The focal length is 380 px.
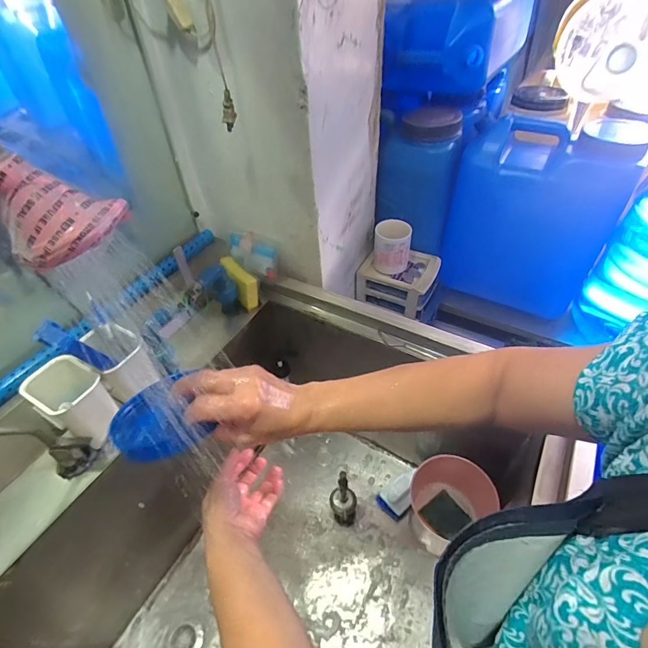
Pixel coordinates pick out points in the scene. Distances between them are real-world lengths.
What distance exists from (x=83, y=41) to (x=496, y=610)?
94.1cm

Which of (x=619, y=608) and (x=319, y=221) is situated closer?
(x=619, y=608)

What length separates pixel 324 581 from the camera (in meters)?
0.755

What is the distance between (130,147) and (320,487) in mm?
808

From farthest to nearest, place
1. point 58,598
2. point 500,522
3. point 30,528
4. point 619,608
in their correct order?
point 58,598 > point 30,528 > point 500,522 > point 619,608

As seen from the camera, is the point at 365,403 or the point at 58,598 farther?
the point at 58,598

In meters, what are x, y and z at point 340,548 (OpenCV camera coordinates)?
(0.034, 0.464, 0.794)

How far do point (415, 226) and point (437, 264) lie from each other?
10.6 cm

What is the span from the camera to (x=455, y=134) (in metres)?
0.798

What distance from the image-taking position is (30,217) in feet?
0.702

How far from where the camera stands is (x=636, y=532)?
0.220 meters

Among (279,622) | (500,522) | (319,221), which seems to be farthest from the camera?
(319,221)

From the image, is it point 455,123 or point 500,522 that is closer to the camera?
point 500,522

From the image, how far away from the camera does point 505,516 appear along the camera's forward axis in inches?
10.62

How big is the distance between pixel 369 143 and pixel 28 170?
60.9 cm

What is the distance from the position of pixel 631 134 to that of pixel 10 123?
234.5 cm

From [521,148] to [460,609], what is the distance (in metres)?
0.873

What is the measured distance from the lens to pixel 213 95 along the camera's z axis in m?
0.583

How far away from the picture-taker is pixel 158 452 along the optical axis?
0.395 metres

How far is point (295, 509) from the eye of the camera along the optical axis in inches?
33.49

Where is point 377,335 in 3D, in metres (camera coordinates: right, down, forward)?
(0.093, 0.021, 0.672)

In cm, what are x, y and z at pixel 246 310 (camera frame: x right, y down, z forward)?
(-14.7, -2.6, 73.3)

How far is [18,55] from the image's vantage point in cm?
151.8
